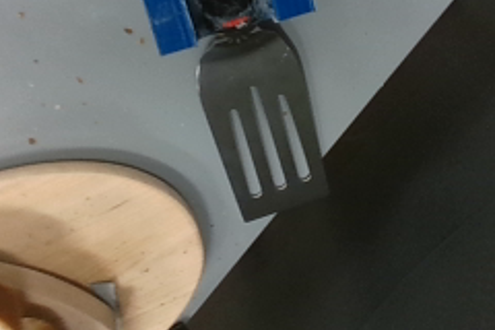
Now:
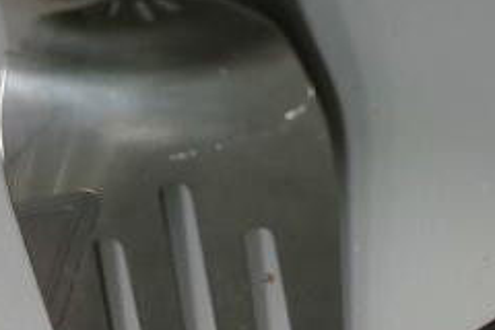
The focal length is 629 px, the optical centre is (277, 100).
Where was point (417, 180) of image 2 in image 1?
[325, 66]
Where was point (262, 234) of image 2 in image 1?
[280, 97]
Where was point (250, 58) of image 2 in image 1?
[268, 42]
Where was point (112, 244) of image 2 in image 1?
[234, 111]
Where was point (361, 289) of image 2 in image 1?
[316, 108]
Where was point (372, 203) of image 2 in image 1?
[313, 77]
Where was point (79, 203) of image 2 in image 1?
[223, 99]
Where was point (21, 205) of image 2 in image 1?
[205, 104]
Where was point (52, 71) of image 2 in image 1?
[212, 60]
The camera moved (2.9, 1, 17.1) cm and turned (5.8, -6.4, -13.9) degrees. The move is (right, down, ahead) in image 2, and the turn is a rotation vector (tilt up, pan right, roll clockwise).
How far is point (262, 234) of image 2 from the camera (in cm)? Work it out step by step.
Same point in image 1: (280, 97)
Lens distortion: small
Without the rotation = (280, 97) rotated by (-5.8, 6.4, 13.9) degrees = (343, 170)
Parallax in x = 343 − 262 = 81 px
Pixels from centre = 343 − 277 = 66 px
Depth = (focal length × move right − pixels from centre × move ahead) ÷ parallax = (629 × 2.9 − 66 × 17.1) ÷ 81 = (1824.1 − 1128.6) ÷ 81 = 695.5 ÷ 81 = 8.6 cm
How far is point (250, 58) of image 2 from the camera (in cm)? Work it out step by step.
Same point in image 1: (268, 42)
Lens distortion: small
Without the rotation = (268, 42) rotated by (-5.8, 6.4, 13.9) degrees = (344, 113)
Parallax in x = 344 − 250 = 94 px
Pixels from centre = 344 − 277 = 67 px
Depth = (focal length × move right − pixels from centre × move ahead) ÷ parallax = (629 × 2.9 − 67 × 17.1) ÷ 94 = (1824.1 − 1145.7) ÷ 94 = 678.4 ÷ 94 = 7.2 cm
